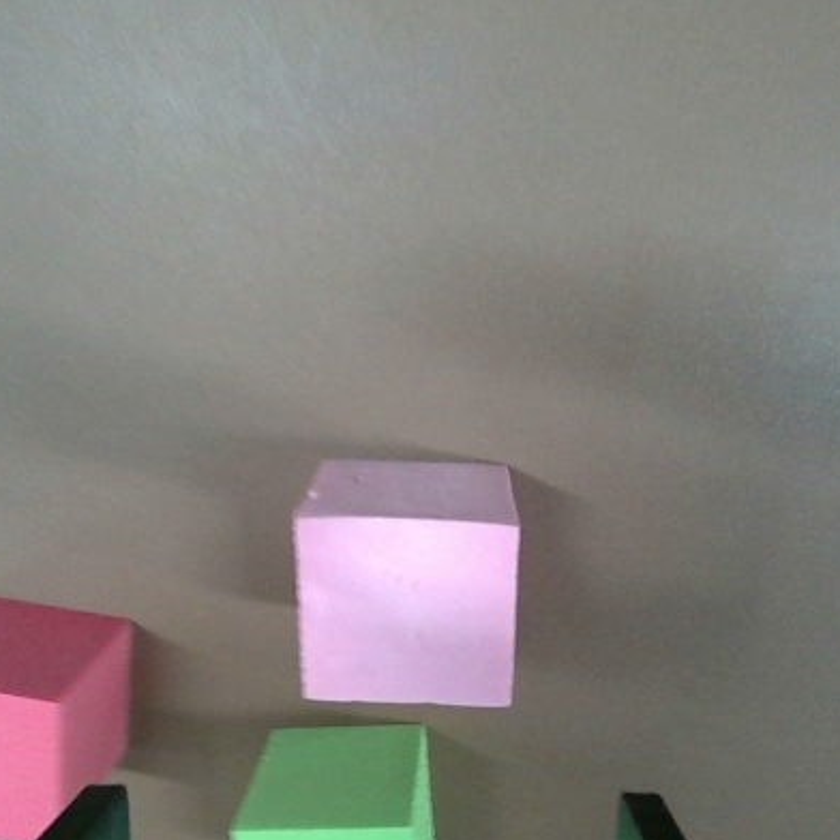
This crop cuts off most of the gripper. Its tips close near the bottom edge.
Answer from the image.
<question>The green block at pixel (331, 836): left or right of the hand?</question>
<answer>left</answer>
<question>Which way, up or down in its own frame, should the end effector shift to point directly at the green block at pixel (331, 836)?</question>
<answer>down</answer>
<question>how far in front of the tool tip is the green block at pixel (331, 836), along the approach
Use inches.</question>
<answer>4.1</answer>
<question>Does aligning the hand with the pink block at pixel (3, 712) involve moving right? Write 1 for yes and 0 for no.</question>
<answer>0</answer>
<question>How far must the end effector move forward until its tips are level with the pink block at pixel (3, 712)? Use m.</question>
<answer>0.098</answer>
